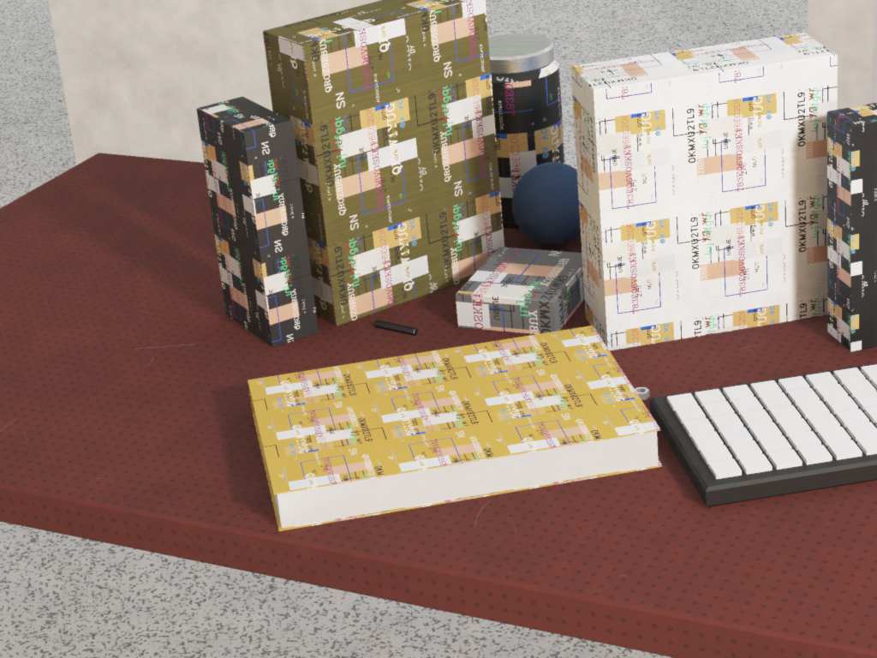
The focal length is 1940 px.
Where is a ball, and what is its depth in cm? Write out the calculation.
Position in the image: (548, 203)
Endpoints: (543, 164), (548, 244)
Apparent size = √((548 - 543)² + (244 - 164)²) = 80 px
Physical size ≈ 6.4 cm
Depth = focal length × physical size / apparent size = 1940 × 6.4 / 80 = 155.2 cm
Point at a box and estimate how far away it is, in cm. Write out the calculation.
Position in the image: (522, 291)
Endpoints: (462, 286), (583, 295)
Apparent size = √((583 - 462)² + (295 - 286)²) = 121 px
Physical size ≈ 9.3 cm
Depth = focal length × physical size / apparent size = 1940 × 9.3 / 121 = 149.1 cm
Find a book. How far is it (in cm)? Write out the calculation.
Position in the image: (448, 427)
Endpoints: (262, 455), (636, 393)
Apparent size = √((636 - 262)² + (455 - 393)²) = 379 px
Physical size ≈ 24.5 cm
Depth = focal length × physical size / apparent size = 1940 × 24.5 / 379 = 125.4 cm
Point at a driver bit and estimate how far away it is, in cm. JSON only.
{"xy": [396, 327], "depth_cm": 144.6}
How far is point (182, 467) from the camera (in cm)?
128.1
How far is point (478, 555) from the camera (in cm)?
114.7
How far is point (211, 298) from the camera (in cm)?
153.8
